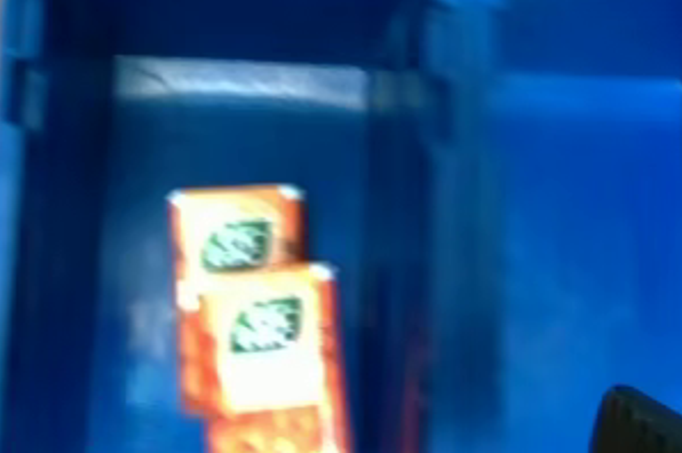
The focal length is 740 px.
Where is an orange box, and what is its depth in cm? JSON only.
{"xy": [280, 424], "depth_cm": 17.2}
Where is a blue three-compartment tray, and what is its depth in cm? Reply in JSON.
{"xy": [641, 154], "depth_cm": 23.1}
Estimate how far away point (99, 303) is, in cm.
22.3
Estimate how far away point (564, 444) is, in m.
0.219
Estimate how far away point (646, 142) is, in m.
0.231
